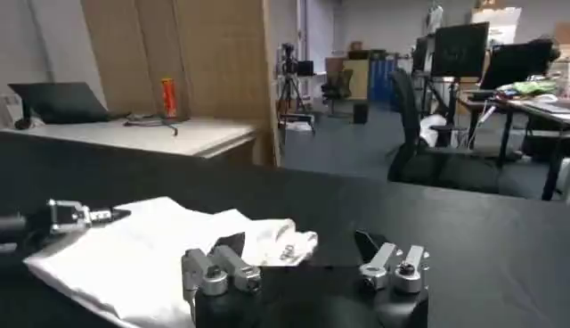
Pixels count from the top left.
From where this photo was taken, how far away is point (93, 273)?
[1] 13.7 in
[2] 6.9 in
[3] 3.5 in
1

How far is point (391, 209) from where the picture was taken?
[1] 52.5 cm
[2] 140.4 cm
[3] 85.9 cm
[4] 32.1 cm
1

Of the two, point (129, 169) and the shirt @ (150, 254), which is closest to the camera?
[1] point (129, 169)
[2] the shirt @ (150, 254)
2

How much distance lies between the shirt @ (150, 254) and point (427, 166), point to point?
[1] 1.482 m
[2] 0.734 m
1

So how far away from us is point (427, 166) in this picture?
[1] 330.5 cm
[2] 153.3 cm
2

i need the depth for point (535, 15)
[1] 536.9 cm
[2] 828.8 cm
1

